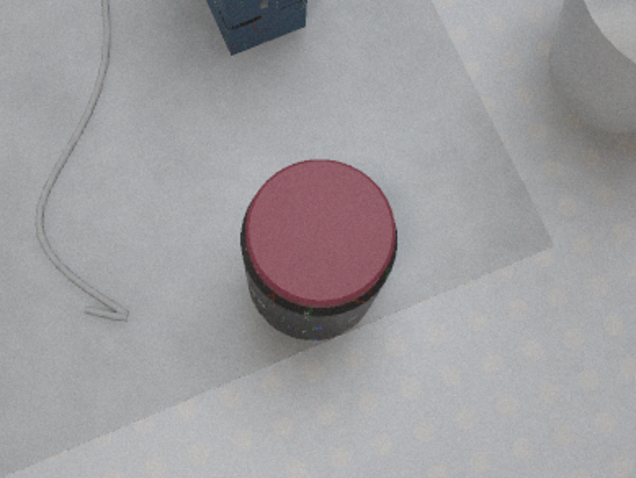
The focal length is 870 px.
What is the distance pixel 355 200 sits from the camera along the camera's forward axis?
0.465 m

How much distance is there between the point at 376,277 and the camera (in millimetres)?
457

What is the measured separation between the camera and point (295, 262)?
456 mm

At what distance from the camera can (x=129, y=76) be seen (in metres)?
0.614

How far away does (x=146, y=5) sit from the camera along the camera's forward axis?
0.628 meters

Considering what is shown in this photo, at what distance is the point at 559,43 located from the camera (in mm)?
579

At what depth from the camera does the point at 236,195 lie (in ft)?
1.956

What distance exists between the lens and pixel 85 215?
23.17 inches

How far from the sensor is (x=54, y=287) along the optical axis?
0.576m
